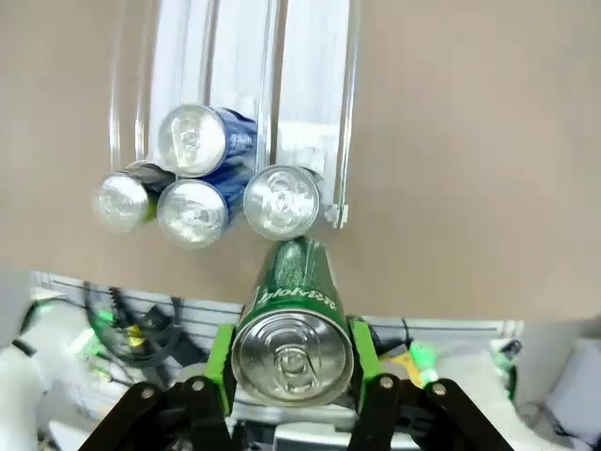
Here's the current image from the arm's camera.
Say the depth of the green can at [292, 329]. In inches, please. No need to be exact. around 5 in
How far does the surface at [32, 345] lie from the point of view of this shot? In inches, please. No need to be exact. around 18 in
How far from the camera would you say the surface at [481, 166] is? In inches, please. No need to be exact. around 14 in
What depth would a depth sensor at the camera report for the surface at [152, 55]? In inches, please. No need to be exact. around 13 in
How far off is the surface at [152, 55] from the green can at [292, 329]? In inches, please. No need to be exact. around 14 in
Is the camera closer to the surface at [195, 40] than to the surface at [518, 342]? yes
